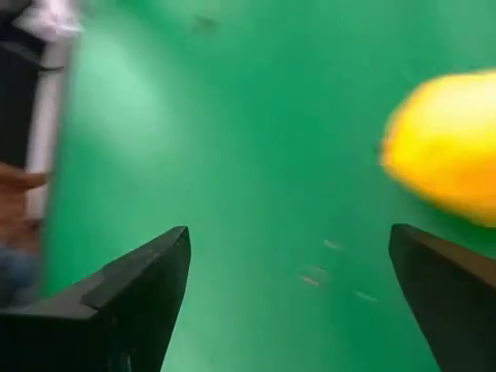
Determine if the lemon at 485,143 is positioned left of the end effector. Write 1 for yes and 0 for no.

0

